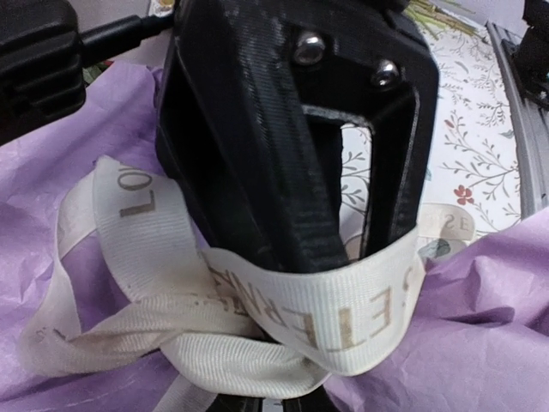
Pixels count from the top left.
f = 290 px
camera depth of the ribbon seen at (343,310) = 5 centimetres
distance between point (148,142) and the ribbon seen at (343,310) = 15 centimetres
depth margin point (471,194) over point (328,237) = 13 centimetres
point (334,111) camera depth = 7 centimetres
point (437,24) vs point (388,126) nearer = point (388,126)
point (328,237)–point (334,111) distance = 3 centimetres
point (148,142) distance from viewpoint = 16 centimetres
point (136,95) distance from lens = 16 centimetres
